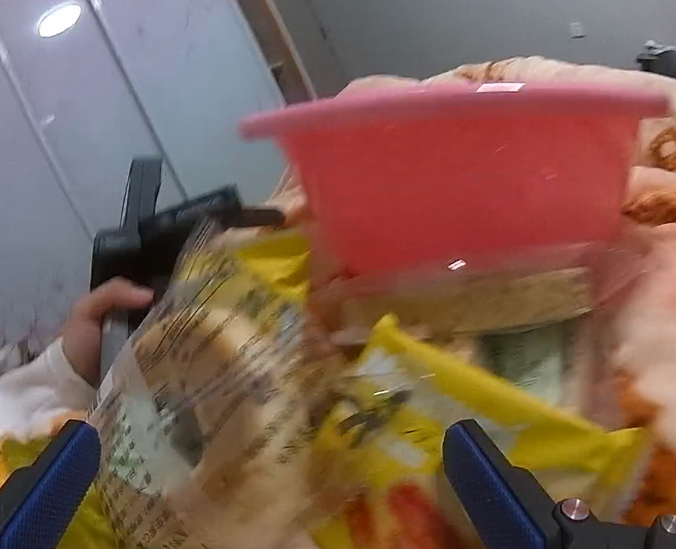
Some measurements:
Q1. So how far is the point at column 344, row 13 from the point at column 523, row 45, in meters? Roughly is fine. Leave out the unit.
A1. 1.8

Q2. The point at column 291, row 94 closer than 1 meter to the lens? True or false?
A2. False.

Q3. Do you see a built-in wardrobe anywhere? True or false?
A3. True.

